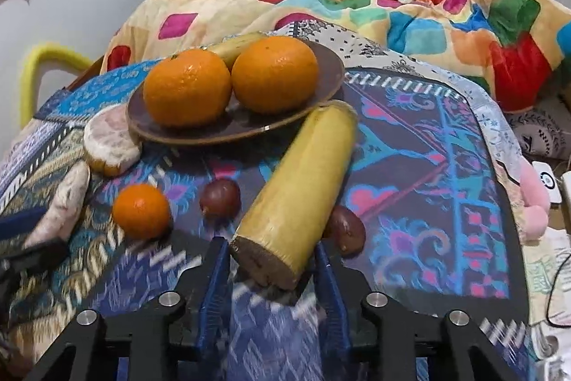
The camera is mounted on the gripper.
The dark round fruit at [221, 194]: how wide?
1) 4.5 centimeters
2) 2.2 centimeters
2)
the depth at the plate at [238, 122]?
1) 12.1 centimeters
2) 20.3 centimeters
2)
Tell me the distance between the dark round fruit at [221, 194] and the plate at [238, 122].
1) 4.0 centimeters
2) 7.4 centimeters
2)
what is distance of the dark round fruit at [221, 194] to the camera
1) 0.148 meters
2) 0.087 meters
1)
